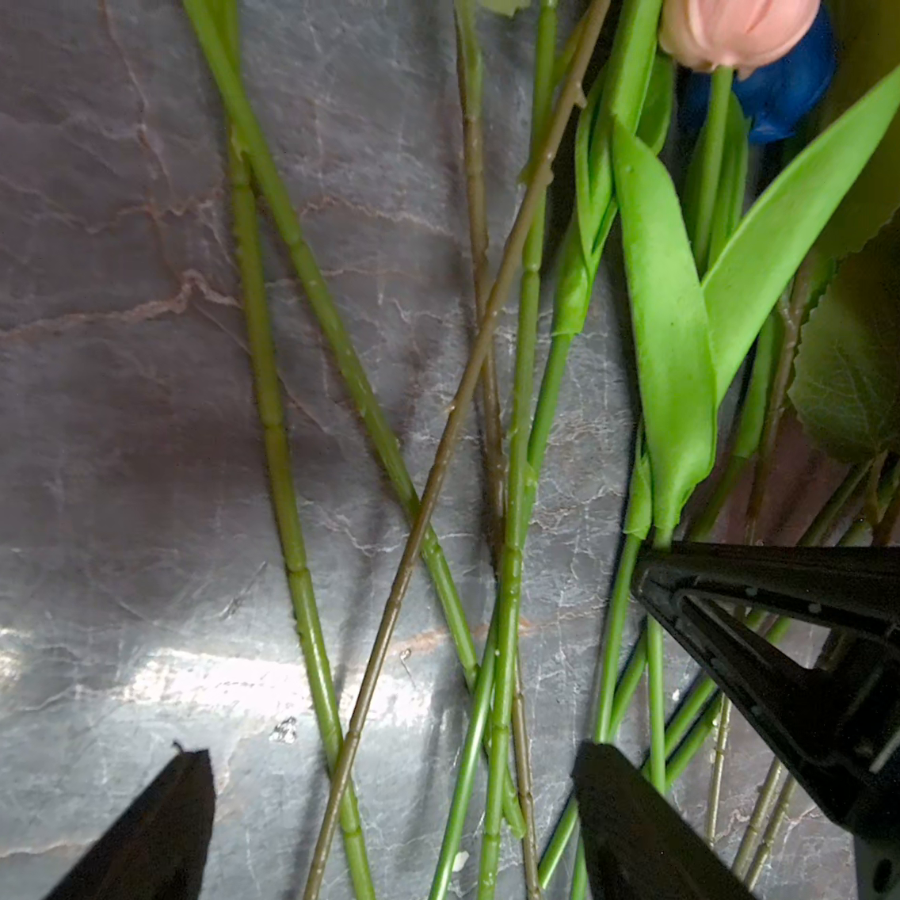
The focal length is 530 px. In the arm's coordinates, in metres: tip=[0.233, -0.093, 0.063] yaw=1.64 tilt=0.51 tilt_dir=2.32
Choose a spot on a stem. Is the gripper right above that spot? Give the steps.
Stem: at (372, 671)
Where the gripper would land: (318, 647)
Error right in the image ≈ 0.013 m
Error up in the image ≈ -0.006 m
Image right, in the arm's axes = (cos(yaw), sin(yaw)) = (cos(1.64), sin(1.64)) = (-0.069, 0.998)
Image up, in the arm's axes = (-sin(yaw), cos(yaw)) = (-0.998, -0.069)
Move = error right * image right + error up * image up = 0.013 * (-0.069, 0.998) + (-0.006) * (-0.998, -0.069) = (0.005, 0.013) m
Goal = tip + move = (0.233, -0.093) + (0.005, 0.013) = (0.238, -0.080) m
Length of the move = sqrt(0.005^2 + 0.013^2) = 0.014 m
Lined up (within 0.02 m)? 0.014 < 0.02, so yes
